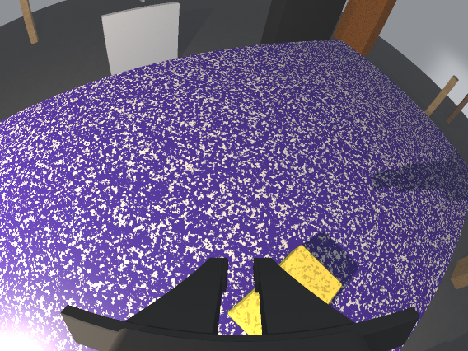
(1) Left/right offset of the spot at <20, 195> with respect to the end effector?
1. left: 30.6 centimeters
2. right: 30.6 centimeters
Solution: 1
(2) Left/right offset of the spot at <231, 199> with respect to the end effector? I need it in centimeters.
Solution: left: 1.2 centimeters
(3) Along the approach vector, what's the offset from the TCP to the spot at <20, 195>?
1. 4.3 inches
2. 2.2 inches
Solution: 1
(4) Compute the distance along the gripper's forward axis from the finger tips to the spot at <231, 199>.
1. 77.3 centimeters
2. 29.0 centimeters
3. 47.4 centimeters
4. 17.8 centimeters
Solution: 4
